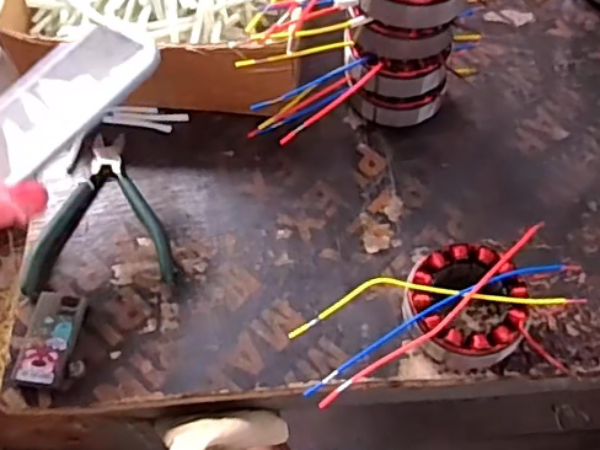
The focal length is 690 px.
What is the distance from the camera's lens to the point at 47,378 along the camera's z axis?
488 millimetres

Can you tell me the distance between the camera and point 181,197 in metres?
0.570

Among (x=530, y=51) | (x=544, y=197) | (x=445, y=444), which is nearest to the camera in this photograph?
(x=544, y=197)

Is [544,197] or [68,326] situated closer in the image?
[68,326]

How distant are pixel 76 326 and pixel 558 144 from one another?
0.416 metres

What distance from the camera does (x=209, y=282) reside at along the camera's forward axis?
1.737 feet

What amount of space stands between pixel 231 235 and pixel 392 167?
146 millimetres

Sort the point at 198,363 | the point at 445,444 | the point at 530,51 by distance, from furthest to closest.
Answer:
the point at 445,444 > the point at 530,51 > the point at 198,363

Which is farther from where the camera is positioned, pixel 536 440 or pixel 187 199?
pixel 536 440

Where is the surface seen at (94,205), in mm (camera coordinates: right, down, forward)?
(-167, -15, 568)

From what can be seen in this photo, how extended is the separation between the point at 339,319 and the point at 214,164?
17.5 centimetres

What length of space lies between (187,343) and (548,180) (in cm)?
32.1

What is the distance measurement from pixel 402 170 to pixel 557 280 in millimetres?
153

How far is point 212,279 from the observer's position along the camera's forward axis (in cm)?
53.0

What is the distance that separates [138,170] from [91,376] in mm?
175

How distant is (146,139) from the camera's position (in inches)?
23.35

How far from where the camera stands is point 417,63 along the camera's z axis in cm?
54.1

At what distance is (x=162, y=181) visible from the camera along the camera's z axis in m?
0.577

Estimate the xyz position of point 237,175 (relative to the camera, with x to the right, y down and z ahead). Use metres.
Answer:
(-0.052, -0.042, 0.580)

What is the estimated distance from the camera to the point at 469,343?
46.7 cm

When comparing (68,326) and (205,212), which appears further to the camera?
(205,212)

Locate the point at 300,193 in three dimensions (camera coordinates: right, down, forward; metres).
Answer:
(0.001, -0.026, 0.568)

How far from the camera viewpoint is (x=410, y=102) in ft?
1.879
